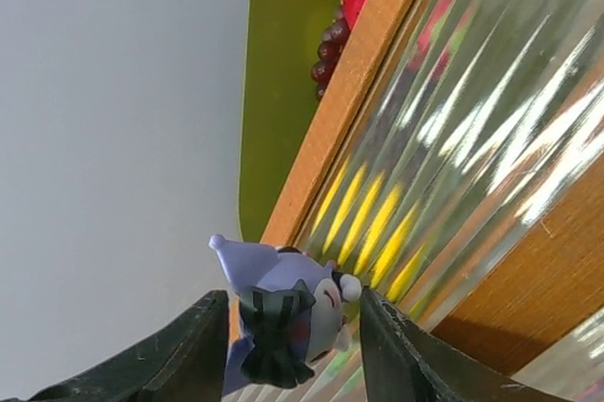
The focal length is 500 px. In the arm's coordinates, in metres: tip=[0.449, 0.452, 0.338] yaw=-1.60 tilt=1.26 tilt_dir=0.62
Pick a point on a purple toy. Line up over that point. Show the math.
Purple toy: pixel (285, 293)
Where the gripper would land: (333, 298)
Gap right in the image ≈ 0.011 m (measured parallel to the ground, though from here the point appears left of the landing spot)
Gap up in the image ≈ 0.003 m
Image right, in the arm's axes = (cos(yaw), sin(yaw)) = (cos(-1.60), sin(-1.60)) = (-0.029, -1.000)
Image up, in the arm's axes = (-sin(yaw), cos(yaw)) = (1.000, -0.029)
Move = gap right × image right + gap up × image up = 0.011 × (-0.029, -1.000) + 0.003 × (1.000, -0.029) = (0.003, -0.011) m
New position = tip + move = (0.449, 0.452) + (0.003, -0.011) = (0.452, 0.441) m
Length of the move = √(0.003² + (-0.011)²) = 0.011 m
Lined up before the move (within 0.02 m)? 0.011 < 0.02, so yes
